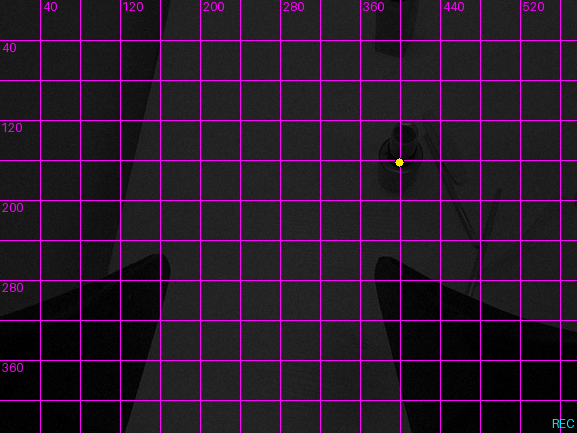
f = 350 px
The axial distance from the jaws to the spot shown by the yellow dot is 13.4 cm.
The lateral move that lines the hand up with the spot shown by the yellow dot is 9.7 cm right.
